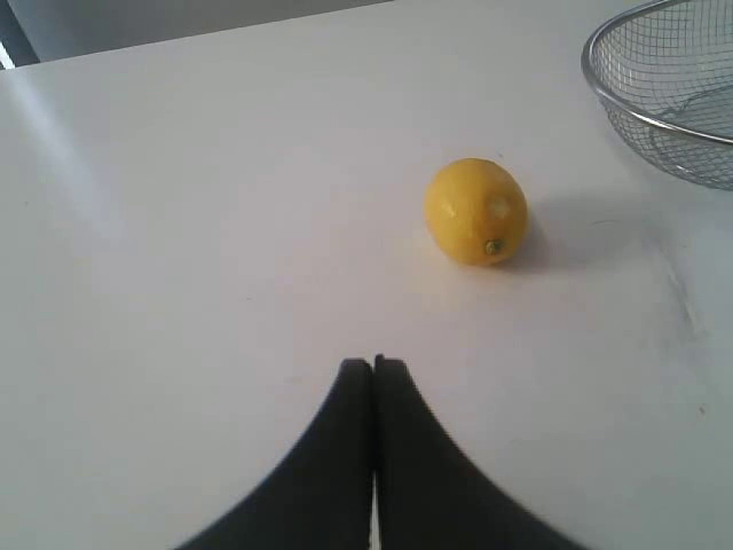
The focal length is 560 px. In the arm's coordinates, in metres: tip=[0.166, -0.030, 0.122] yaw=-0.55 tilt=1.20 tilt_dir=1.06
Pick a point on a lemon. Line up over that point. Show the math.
Lemon: at (478, 211)
Spot straight below the gripper: below the image
Gap right in the image ≈ 0.049 m
Gap up in the image ≈ 0.154 m
Image right, in the arm's axes = (cos(yaw), sin(yaw)) = (cos(-0.55), sin(-0.55)) = (0.853, -0.523)
Image up, in the arm's axes = (-sin(yaw), cos(yaw)) = (0.523, 0.853)
Move = gap right · image right + gap up · image up = 0.049 · (0.853, -0.523) + 0.154 · (0.523, 0.853) = (0.122, 0.106) m
Goal = tip + move = (0.166, -0.030) + (0.122, 0.106) = (0.288, 0.076) m
Distance to move = √(0.122² + 0.106²) = 0.162 m
Already lined up (within 0.02 m)? 0.162 ≥ 0.02, so no
